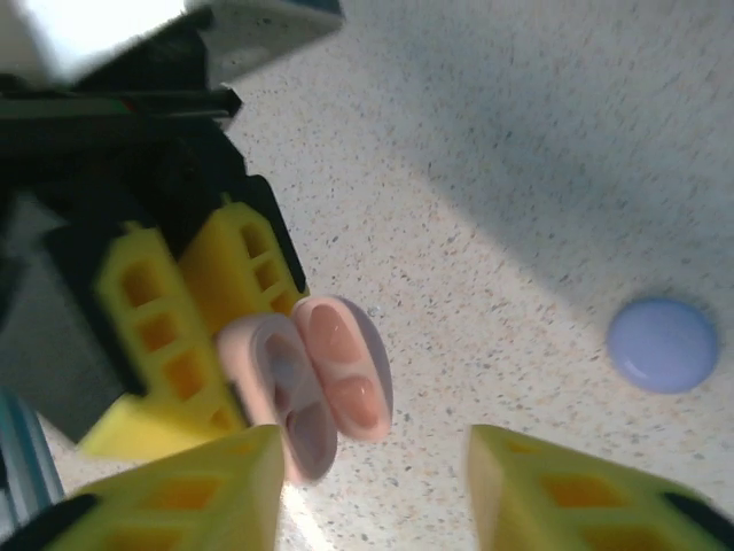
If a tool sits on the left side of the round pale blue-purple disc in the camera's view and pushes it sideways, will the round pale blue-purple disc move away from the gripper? yes
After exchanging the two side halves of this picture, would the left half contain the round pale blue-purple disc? yes
